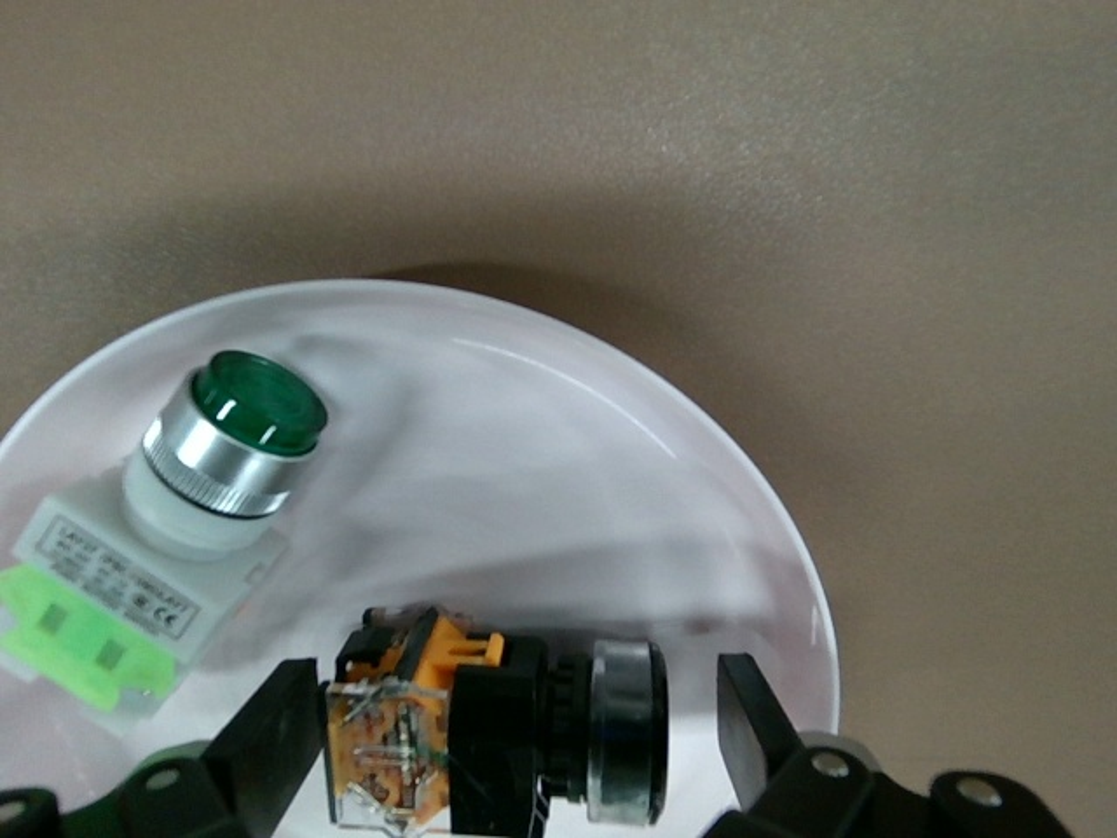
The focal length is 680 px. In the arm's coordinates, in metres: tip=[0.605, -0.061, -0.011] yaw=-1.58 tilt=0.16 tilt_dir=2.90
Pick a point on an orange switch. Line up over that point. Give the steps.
Orange switch: at (498, 734)
Where the gripper would land: (517, 667)
Gap right in the image ≈ 0.000 m
Gap up in the image ≈ 0.010 m (measured in the arm's xy plane; from this camera angle, the point appears below the landing spot)
Image right, in the arm's axes = (cos(yaw), sin(yaw)) = (cos(-1.58), sin(-1.58)) = (-0.009, -1.000)
Image up, in the arm's axes = (-sin(yaw), cos(yaw)) = (1.000, -0.009)
Move = gap right · image right + gap up · image up = 0.000 · (-0.009, -1.000) + 0.010 · (1.000, -0.009) = (0.010, 0.000) m
New position = tip + move = (0.605, -0.061) + (0.010, 0.000) = (0.615, -0.061) m
Distance to move = √(0.010² + 0.000²) = 0.010 m
Lined up before moving (within 0.02 m)? 0.010 < 0.02, so yes
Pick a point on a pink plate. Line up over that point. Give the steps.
Pink plate: at (576, 454)
Where the gripper would land: (517, 667)
Gap right in the image ≈ 0.014 m
Gap up in the image ≈ 0.057 m
Image right, in the arm's axes = (cos(yaw), sin(yaw)) = (cos(-1.58), sin(-1.58)) = (-0.009, -1.000)
Image up, in the arm's axes = (-sin(yaw), cos(yaw)) = (1.000, -0.009)
Move = gap right · image right + gap up · image up = 0.014 · (-0.009, -1.000) + 0.057 · (1.000, -0.009) = (0.057, -0.015) m
New position = tip + move = (0.605, -0.061) + (0.057, -0.015) = (0.662, -0.076) m
Distance to move = √(0.057² + (-0.015)²) = 0.059 m
Lined up before moving (within 0.02 m)? 0.059 ≥ 0.02, so no
